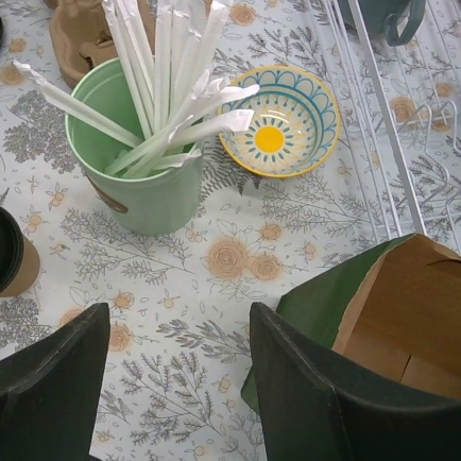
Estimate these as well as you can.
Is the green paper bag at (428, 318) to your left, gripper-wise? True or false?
False
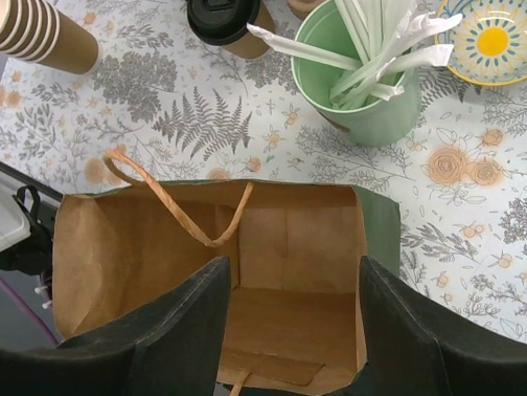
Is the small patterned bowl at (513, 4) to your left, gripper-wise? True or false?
False
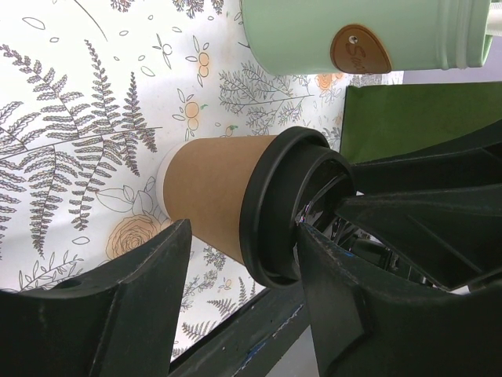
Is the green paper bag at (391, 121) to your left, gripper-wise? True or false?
False
